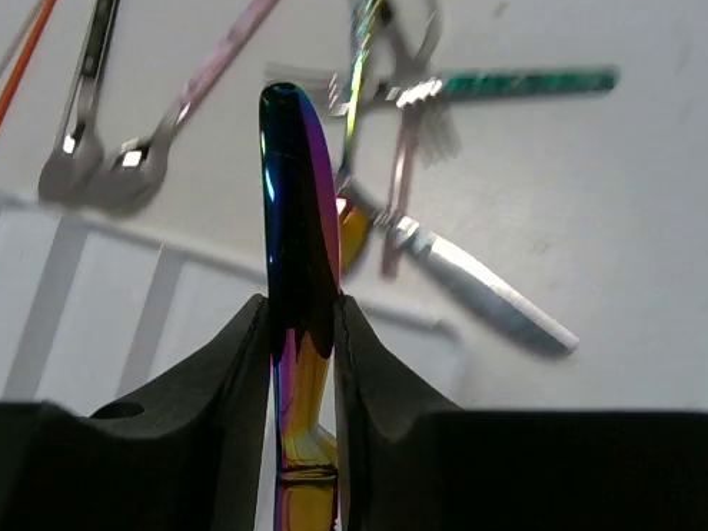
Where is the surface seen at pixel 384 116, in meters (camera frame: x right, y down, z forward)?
(0.020, -0.099, 0.372)

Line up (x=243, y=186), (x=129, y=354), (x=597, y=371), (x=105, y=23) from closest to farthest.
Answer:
1. (x=597, y=371)
2. (x=129, y=354)
3. (x=243, y=186)
4. (x=105, y=23)

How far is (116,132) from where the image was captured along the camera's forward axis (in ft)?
1.331

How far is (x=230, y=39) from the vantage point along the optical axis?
0.391 meters

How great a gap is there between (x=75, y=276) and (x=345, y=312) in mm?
333

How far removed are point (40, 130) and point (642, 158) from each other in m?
0.426

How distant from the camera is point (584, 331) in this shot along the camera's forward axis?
0.335 m

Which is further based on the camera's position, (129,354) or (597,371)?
(129,354)

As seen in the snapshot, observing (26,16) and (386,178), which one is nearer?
(386,178)

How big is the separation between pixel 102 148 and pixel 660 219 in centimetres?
38.0

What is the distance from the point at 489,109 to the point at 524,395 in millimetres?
179

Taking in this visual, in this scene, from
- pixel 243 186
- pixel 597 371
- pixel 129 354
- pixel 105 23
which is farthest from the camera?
pixel 105 23

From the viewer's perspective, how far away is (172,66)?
1.325 ft

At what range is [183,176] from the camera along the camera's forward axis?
1.285ft

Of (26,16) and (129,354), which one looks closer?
(129,354)

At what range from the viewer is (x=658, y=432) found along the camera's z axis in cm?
3.6

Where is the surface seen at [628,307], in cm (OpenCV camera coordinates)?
(16.0, 2.4, 33.3)

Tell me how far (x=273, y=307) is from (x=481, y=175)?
258mm

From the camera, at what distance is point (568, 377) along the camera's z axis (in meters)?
0.334

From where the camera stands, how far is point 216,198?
38.5 cm

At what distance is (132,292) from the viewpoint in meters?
0.384

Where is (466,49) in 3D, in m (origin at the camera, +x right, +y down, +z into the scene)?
(0.074, -0.143, 0.367)

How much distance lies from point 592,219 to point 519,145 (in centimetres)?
6.3
